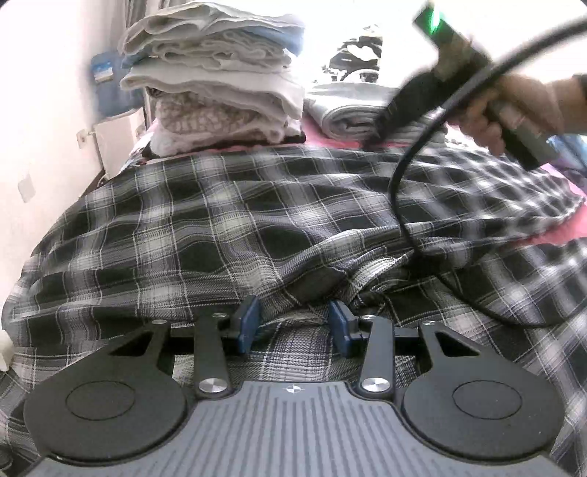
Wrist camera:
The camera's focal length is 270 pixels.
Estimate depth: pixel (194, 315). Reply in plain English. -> I'd estimate 5.5 in.
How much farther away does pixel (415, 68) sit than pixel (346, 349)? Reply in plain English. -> 55.5 in, approximately.
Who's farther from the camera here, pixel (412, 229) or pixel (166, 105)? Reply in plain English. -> Pixel (166, 105) lies farther out.
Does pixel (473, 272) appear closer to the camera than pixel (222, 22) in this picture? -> yes
